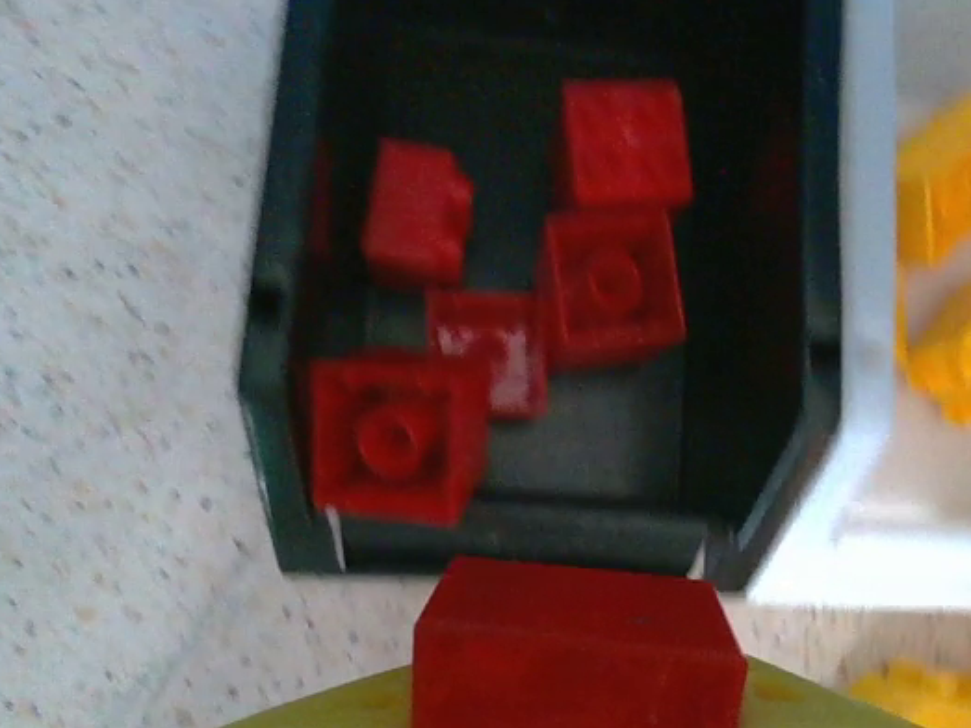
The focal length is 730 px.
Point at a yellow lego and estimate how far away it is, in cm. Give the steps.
Pixel: (966, 164)
Edges: (964, 97), (964, 236)
Span in pixels = 236 - 97 = 139 px
Real span ≈ 4.1 cm
Distance from the camera = focal length × real span / span in pixels = 730 × 4.1 / 139 = 21.5 cm
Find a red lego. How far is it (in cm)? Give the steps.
Pixel: (578, 695)
Edges: (413, 718), (736, 726)
Span in pixels = √((736 - 413)² + (726 - 718)²) = 323 px
Real span ≈ 2.9 cm
Distance from the camera = focal length × real span / span in pixels = 730 × 2.9 / 323 = 6.6 cm
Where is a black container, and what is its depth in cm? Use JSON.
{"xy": [676, 454], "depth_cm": 22.1}
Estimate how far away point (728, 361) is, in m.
0.190
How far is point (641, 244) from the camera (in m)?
0.185
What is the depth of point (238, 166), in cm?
21.7
